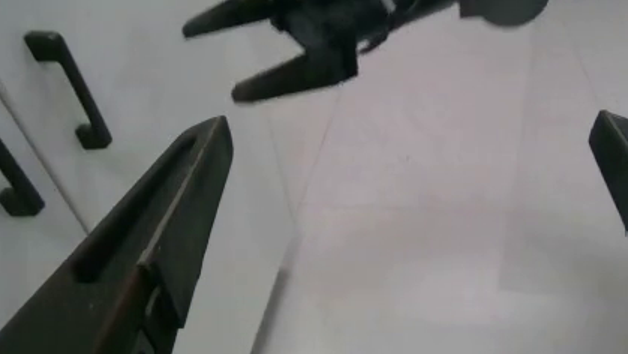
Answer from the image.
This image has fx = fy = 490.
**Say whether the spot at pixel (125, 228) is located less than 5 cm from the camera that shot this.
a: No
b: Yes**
a

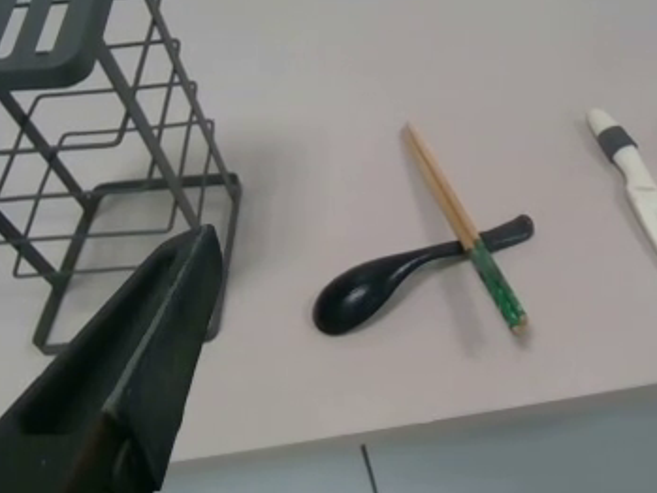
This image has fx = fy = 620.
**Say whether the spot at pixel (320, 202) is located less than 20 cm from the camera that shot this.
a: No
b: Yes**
a

